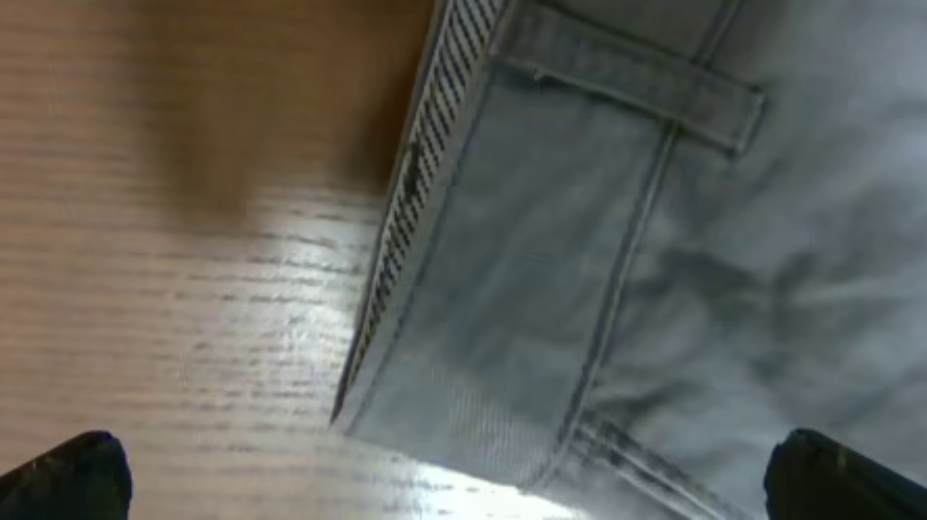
How would the gripper need to translate, in its own coordinates, for its tips to touch the grey cloth near (x=765, y=234) (centimeters)? Just the number. Use signs: + is right and down and forward.
+6.9, -0.6, +6.2

